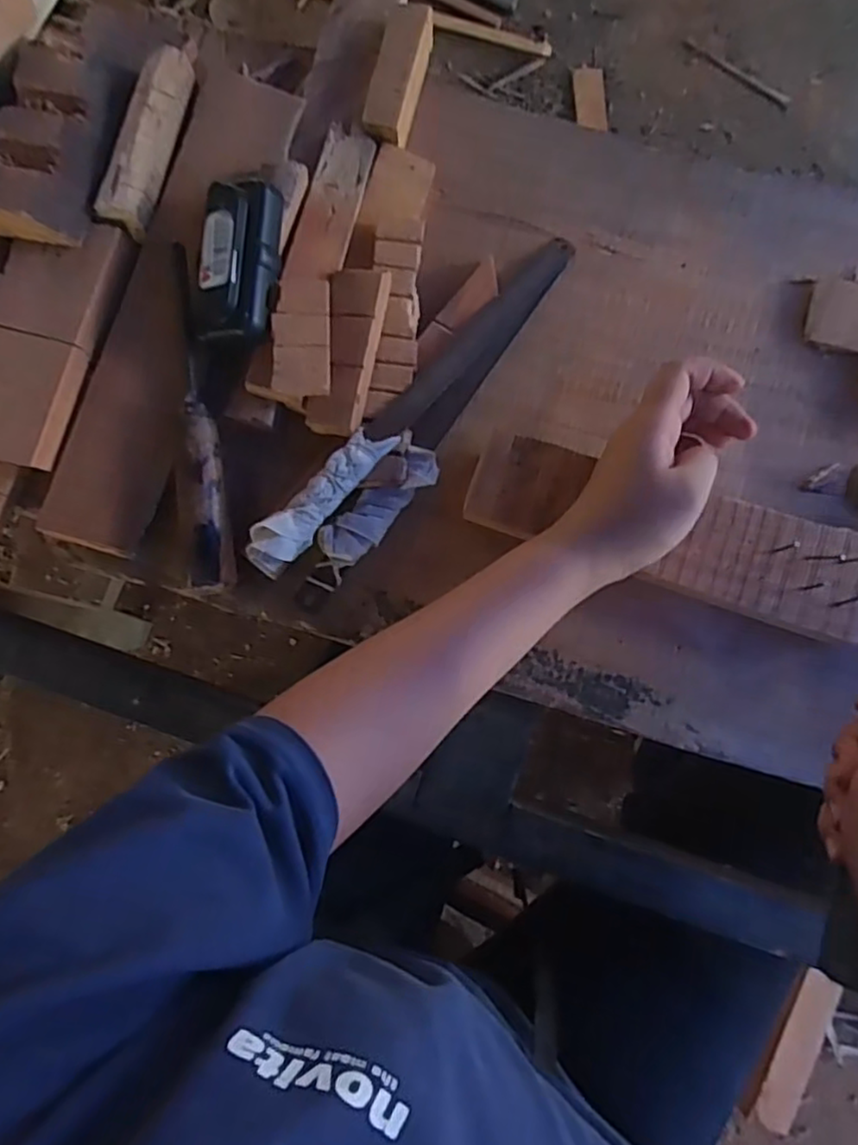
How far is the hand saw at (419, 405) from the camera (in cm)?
44.2
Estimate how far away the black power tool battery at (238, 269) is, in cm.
43.0
